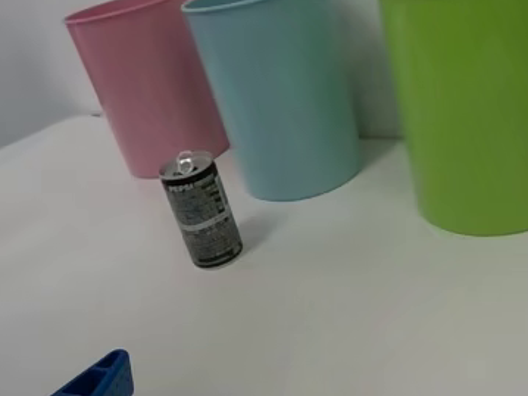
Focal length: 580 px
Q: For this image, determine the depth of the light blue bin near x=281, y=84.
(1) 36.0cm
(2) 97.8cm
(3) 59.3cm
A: 3
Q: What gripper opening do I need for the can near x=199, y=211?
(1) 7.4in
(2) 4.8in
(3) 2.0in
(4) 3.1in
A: 3
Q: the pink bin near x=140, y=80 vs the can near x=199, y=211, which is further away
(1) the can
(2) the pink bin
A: 2
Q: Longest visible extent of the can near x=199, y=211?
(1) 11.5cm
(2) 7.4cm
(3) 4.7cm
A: 1
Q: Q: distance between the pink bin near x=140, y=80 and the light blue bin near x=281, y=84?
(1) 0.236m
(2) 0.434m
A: 1
